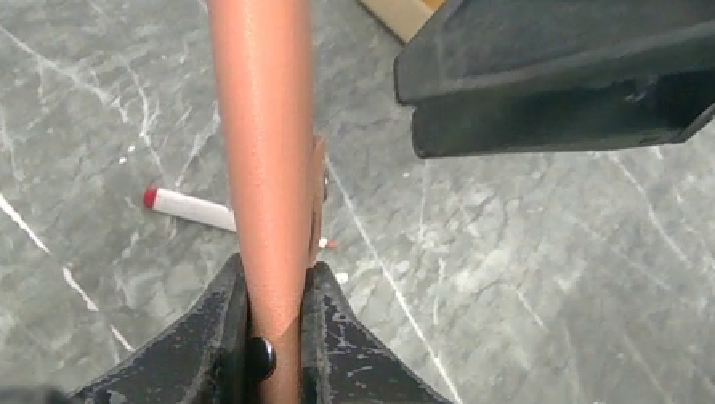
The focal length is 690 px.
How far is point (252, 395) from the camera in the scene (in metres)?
0.087

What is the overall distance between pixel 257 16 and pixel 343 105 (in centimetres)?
36.3

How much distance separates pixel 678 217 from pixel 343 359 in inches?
18.94

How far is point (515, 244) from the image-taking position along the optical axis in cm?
44.9

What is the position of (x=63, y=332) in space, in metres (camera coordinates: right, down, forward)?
(-0.142, 0.063, 0.325)

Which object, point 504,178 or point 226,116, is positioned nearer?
point 226,116

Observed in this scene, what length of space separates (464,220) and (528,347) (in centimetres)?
9.0

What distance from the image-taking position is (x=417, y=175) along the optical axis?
18.20 inches

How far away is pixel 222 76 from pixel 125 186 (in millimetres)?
285

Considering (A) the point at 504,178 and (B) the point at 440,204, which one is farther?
(A) the point at 504,178

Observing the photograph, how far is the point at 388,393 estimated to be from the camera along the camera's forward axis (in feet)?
0.269

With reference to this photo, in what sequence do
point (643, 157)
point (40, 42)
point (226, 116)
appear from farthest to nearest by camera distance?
1. point (643, 157)
2. point (40, 42)
3. point (226, 116)

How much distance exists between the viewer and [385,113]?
49.3cm

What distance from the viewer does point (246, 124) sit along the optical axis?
121 mm

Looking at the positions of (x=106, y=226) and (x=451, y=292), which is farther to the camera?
(x=451, y=292)

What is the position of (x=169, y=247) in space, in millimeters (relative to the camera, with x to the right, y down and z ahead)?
(-103, 25, 372)

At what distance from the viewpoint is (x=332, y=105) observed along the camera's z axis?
1.580ft

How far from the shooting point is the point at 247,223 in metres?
0.119

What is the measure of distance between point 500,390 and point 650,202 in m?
0.216

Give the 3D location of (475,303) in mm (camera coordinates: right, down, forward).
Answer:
(68, 59, 410)

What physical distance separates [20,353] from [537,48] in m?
0.272

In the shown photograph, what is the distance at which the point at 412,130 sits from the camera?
21.3 cm

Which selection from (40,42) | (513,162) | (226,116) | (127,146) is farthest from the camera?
(513,162)
